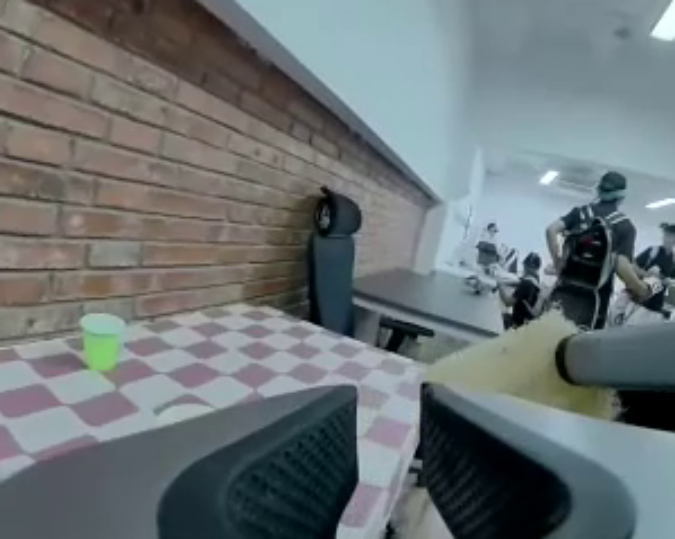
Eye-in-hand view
Depth of the point at (x=371, y=375) from the viewer? -> Roughly 30.9 inches
Which is at less depth: the point at (x=247, y=111) or the point at (x=317, y=197)? -> The point at (x=247, y=111)
Straight-line distance, the point at (x=371, y=375) to the point at (x=317, y=197)? -> Roughly 30.2 inches
For the point at (x=127, y=416) and the point at (x=457, y=501), which is farther from the camera? -> The point at (x=127, y=416)
Camera distance of the point at (x=163, y=316)? -> Roughly 32.4 inches
